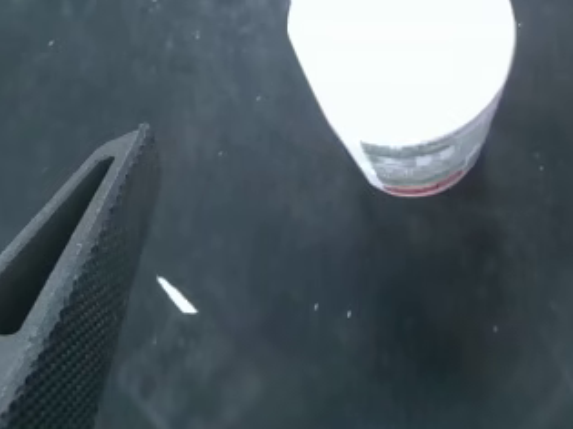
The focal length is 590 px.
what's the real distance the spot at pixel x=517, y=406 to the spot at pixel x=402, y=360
~1.8 inches
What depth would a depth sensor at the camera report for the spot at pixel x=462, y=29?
~4.5 inches
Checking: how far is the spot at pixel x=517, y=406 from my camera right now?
~8.7 inches
